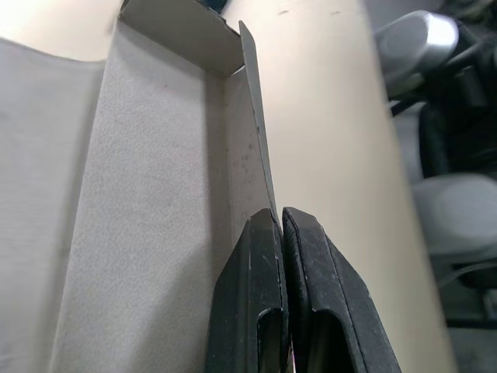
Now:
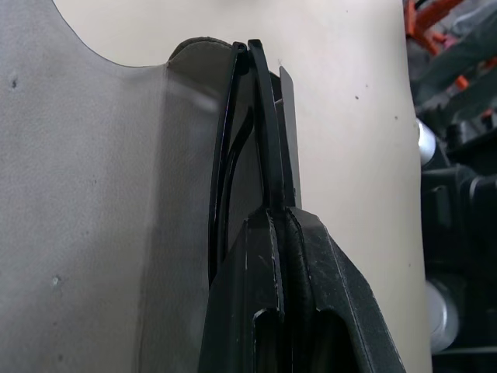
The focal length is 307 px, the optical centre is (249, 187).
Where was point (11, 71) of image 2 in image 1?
out of view
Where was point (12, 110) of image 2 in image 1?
out of view
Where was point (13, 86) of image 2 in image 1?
out of view
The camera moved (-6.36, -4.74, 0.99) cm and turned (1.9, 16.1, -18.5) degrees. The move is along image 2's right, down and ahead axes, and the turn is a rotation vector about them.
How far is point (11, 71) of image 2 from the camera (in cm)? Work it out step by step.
Match in image 1: out of view, so can't triangulate
Depth by eye ≈ 10.3 cm
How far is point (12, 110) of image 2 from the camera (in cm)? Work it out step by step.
Match in image 1: out of view, so can't triangulate
Depth by eye ≈ 9.9 cm
